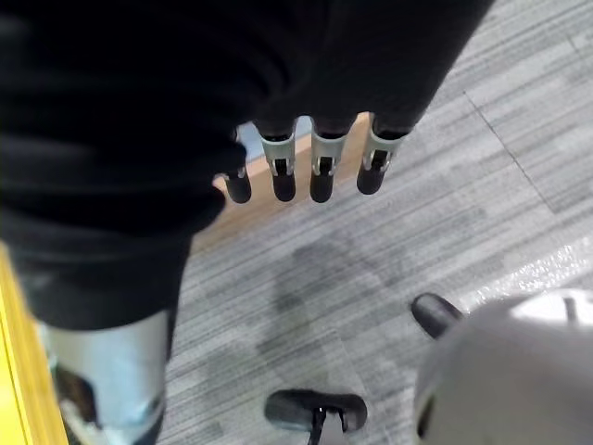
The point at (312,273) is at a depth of 25.9 inches.
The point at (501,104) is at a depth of 26.9 inches.
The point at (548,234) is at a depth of 23.8 inches.
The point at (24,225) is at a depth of 2.6 inches.
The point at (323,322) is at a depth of 24.8 inches.
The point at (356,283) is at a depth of 25.2 inches.
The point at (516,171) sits 25.3 inches from the camera.
